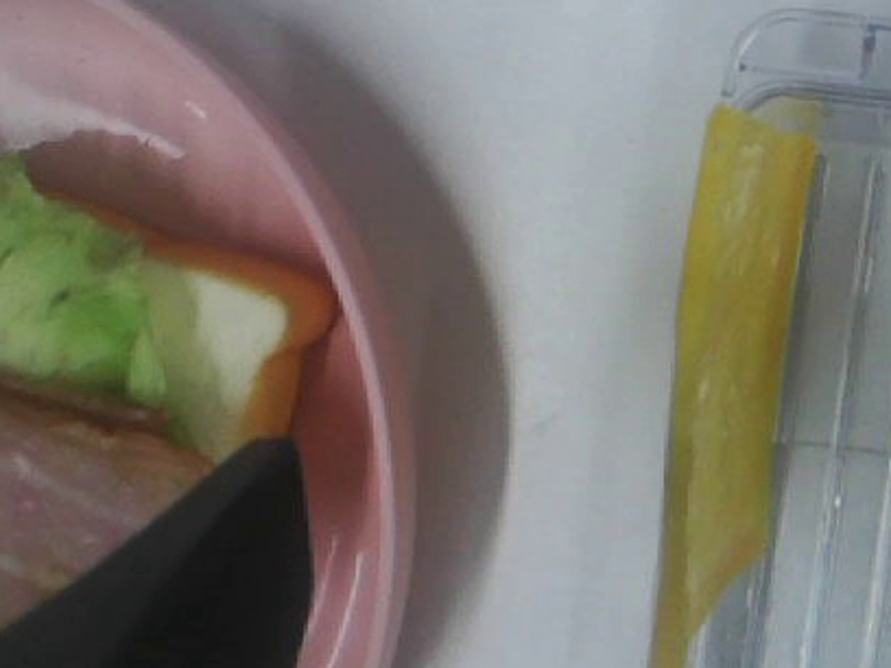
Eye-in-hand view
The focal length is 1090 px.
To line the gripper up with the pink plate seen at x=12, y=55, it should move 11.5 centimetres to the left and 2.3 centimetres up.
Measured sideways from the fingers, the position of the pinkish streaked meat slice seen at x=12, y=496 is 10.4 centimetres to the left.
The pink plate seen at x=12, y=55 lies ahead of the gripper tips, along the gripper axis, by 12.2 centimetres.
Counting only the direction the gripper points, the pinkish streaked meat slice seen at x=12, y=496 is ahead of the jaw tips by 7.1 centimetres.
